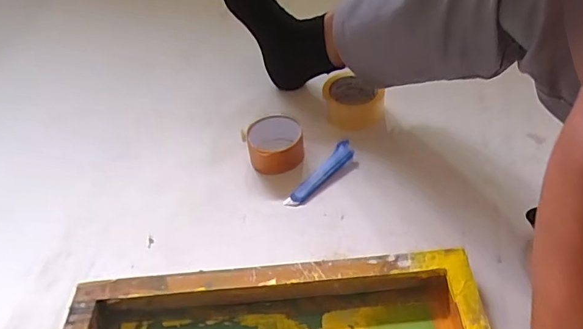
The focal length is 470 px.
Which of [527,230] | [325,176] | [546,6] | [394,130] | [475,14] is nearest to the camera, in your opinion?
[546,6]

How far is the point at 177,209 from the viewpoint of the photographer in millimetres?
643

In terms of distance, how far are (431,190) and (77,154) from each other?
513 mm

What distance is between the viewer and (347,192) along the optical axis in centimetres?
66.7

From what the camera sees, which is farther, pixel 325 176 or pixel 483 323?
pixel 325 176

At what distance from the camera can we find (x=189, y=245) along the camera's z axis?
61.4cm

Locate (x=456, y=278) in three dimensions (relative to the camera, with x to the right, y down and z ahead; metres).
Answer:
(0.187, 0.129, 0.525)

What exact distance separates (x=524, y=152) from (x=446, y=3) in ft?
0.952

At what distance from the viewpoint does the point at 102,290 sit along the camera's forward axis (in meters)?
0.547

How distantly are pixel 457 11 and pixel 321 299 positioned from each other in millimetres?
365

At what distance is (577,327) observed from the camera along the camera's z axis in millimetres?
333

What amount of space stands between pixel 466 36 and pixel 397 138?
9.07 inches

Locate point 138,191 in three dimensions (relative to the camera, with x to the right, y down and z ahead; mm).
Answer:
(-210, 38, 666)

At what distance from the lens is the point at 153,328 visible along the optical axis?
0.552 metres

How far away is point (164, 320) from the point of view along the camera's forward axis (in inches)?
21.88

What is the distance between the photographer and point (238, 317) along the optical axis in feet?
1.805

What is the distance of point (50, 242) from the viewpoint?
64.0 centimetres

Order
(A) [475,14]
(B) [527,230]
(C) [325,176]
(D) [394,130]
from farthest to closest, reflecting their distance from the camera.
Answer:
(D) [394,130] → (C) [325,176] → (B) [527,230] → (A) [475,14]

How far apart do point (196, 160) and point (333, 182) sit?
0.215 meters

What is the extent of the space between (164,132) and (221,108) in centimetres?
12.0

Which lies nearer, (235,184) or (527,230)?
(527,230)

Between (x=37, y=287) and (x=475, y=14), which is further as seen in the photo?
(x=37, y=287)

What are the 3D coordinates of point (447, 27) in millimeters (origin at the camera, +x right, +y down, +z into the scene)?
(183, -160, 548)
